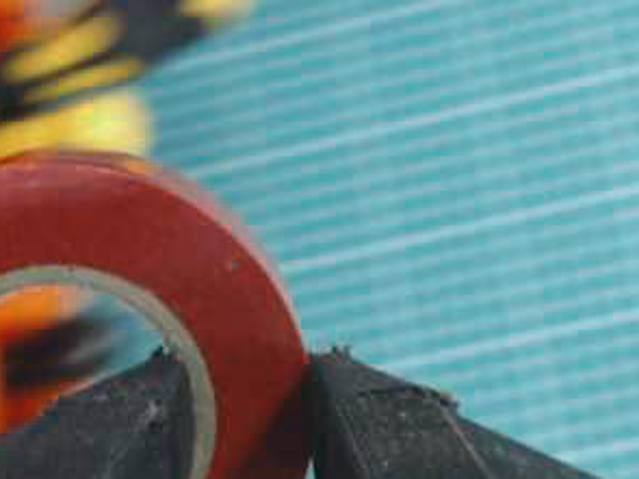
Question: Out of pixel [351, 128] and pixel [102, 215], which one is the farther away?
Answer: pixel [351, 128]

Question: Camera distance of pixel [109, 3], in meters? Leave out the unit.
Answer: 0.421

Question: Checking: how far is pixel [295, 219] from my camera right now, in meters? Leave out the unit.
Answer: 0.582

Question: I'd like the distance from the camera to pixel [442, 376]. Report lengths in meters. Leave out the unit.
Answer: 0.555

Question: I need to know if pixel [330, 226] is closer than 0.8 metres to the camera.
Answer: Yes.

